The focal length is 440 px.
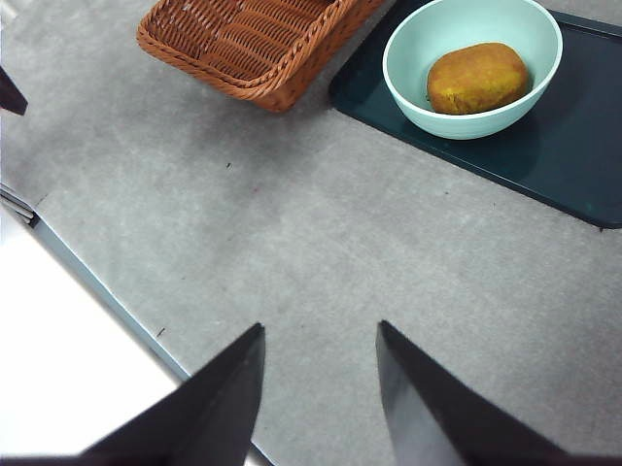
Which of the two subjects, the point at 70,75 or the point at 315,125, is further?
the point at 70,75

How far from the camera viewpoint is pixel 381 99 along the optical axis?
1.265 feet

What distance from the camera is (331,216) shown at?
13.91 inches

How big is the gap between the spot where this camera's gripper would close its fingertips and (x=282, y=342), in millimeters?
206

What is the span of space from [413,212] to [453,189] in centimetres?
3.5

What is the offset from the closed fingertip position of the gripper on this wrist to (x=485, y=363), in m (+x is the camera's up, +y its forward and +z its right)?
(-0.054, 0.155, 0.104)

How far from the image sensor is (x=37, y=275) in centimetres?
41.5

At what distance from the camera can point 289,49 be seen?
0.438 m

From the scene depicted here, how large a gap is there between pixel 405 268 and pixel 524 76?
0.161m

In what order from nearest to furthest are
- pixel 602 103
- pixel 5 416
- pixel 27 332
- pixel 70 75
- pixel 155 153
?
pixel 602 103 < pixel 5 416 < pixel 27 332 < pixel 155 153 < pixel 70 75

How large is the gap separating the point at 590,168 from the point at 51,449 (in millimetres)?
448

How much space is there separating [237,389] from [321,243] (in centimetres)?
25.4

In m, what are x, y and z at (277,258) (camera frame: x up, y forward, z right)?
(-0.022, 0.350, -0.033)

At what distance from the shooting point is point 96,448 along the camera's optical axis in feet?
0.226

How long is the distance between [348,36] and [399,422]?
398mm

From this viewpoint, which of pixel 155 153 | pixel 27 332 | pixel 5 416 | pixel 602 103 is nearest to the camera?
pixel 602 103

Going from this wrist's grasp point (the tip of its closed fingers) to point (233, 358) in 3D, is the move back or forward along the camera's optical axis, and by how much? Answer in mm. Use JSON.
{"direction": "back", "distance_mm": 25}

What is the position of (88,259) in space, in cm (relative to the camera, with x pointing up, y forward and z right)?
(-2.6, 40.6, -21.2)

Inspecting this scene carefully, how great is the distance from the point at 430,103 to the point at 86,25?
0.480 meters

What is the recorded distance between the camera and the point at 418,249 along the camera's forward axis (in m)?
0.322

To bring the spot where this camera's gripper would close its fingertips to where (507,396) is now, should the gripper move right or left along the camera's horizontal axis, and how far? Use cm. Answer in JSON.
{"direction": "right", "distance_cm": 11.4}

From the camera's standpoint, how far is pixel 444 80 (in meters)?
0.323

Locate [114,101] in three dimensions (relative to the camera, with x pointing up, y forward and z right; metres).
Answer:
(0.146, 0.493, -0.229)

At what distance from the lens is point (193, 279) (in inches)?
14.39

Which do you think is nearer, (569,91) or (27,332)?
(569,91)

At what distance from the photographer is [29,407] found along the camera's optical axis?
35.6 centimetres

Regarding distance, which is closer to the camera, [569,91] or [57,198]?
[569,91]
